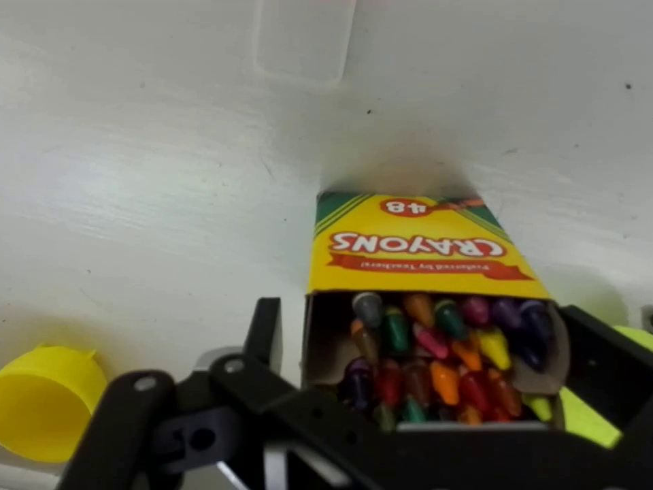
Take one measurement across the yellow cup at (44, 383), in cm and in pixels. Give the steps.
Real size ≈ 5.7 cm
Opposite edges: (11, 451), (63, 346)
Apparent size = √((63 − 11)² + (451 − 346)²) = 117 px
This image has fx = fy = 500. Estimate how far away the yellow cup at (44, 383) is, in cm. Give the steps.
Depth = focal length × real size / apparent size = 500 × 5.7 / 117 = 24.4 cm
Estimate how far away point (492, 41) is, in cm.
18.7
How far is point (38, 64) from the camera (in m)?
0.201
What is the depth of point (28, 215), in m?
0.233
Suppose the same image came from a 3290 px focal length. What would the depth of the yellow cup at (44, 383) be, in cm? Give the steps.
Depth = focal length × real size / apparent size = 3290 × 5.7 / 117 = 160.3 cm
